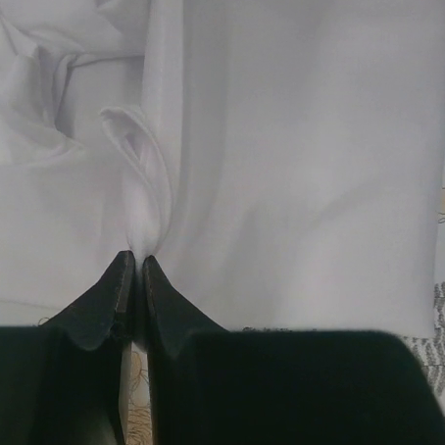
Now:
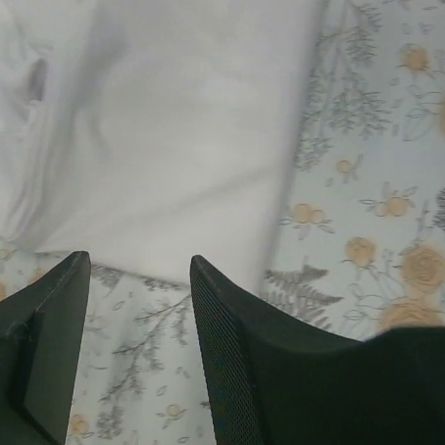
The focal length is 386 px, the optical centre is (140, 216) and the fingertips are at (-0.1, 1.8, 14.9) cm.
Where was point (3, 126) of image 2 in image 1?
[7, 155]
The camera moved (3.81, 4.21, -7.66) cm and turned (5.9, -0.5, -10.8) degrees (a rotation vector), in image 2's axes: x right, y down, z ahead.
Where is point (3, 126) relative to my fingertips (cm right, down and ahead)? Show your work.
Same point in image 1: (7, 155)
Lens distortion: small
Without the rotation = (7, 155) rotated by (-5.9, 0.5, 10.8) degrees = (22, 172)
Disparity in y = 172 − 126 = 46 px
Pixels from centre = 172 − 216 = -44 px
Depth = (focal length × move down − pixels from centre × move ahead) / disparity = (386 × 4.21 − (-44) × (-7.66)) / 46 = (1625.06 − 337.04) / 46 = 1288.02 / 46 = 28.0 cm
Right of the camera = (x − centre x) × depth / focal length = (3 − 140) × 28.0 / 386 = -9.9 cm
Down from the camera = (y − centre y) × depth / focal length = (126 − 216) × 28.0 / 386 = -6.5 cm
Offset = (right, down, depth) − fingertips = (-9.9, -6.5, 28.0) − (-0.1, 1.8, 14.9) = (-9.8, -8.3, 13.1) cm
Between the fingers? no
